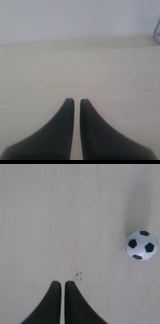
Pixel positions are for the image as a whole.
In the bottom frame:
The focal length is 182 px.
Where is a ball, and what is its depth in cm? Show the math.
Location: (141, 244)
Edges: (141, 230), (141, 260)
Span in pixels = 260 - 230 = 30 px
Real span: about 3.3 cm
Distance from the camera = focal length * real span / span in pixels = 182 * 3.3 / 30 = 20.0 cm
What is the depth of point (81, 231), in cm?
22.8
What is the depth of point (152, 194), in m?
0.231
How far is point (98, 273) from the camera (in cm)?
23.3
